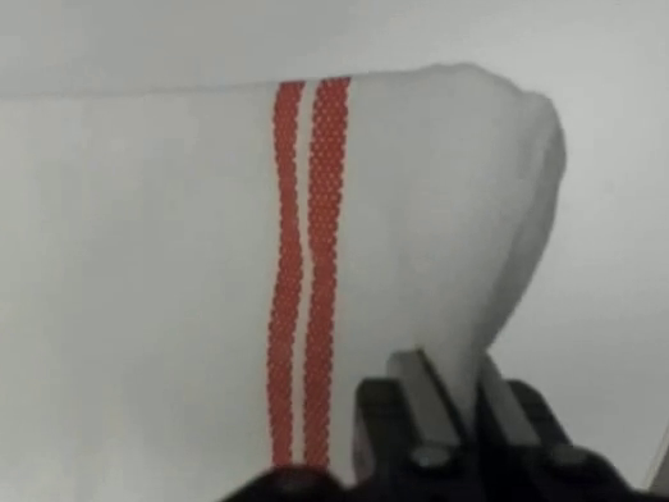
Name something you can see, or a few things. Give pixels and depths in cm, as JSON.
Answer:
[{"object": "towel", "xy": [37, 273], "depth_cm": 32.2}]

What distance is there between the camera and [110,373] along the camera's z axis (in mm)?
312

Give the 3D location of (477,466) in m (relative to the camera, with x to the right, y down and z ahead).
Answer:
(0.020, 0.031, 0.135)

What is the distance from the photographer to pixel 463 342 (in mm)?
173

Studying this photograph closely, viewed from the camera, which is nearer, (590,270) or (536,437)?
(536,437)

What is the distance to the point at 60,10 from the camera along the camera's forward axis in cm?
33.3

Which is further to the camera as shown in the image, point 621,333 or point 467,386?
point 621,333

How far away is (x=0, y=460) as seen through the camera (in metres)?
0.331

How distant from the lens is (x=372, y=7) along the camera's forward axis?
12.39 inches

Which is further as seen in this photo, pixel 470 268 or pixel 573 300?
pixel 573 300

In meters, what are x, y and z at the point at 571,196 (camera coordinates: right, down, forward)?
(0.075, -0.017, 0.306)

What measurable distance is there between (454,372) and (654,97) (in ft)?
0.564

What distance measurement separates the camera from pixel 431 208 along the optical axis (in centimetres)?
19.5

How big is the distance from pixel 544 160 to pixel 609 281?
0.127 metres

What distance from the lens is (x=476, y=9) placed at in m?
0.309

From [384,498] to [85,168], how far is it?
0.224 m

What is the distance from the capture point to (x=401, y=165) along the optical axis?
0.205m

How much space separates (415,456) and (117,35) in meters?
0.240
